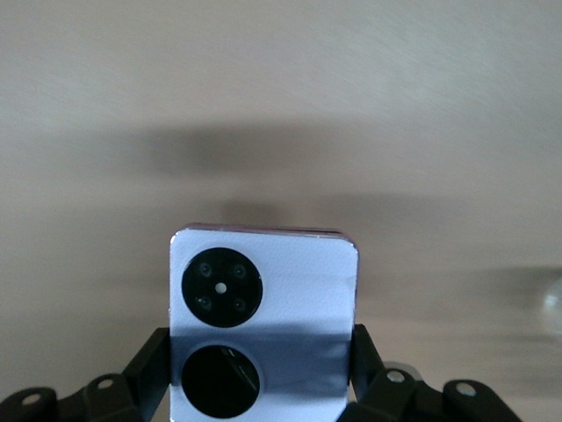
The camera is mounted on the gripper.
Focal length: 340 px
distance from camera to the phone at pixel (262, 320)?
Answer: 128 mm
depth of pixel (204, 42)
Answer: 197 mm
Which of these two is further from the camera: pixel (454, 109), pixel (131, 195)?
Answer: pixel (131, 195)
Estimate the camera's range to pixel (446, 269).
Answer: 222 mm
Along the viewing direction, how far away is pixel (59, 86)?
Answer: 212 mm
Pixel (454, 109) and pixel (204, 42): distance?
Answer: 150 mm
How far is the phone at pixel (262, 320) located from pixel (388, 150)?
Answer: 130 mm
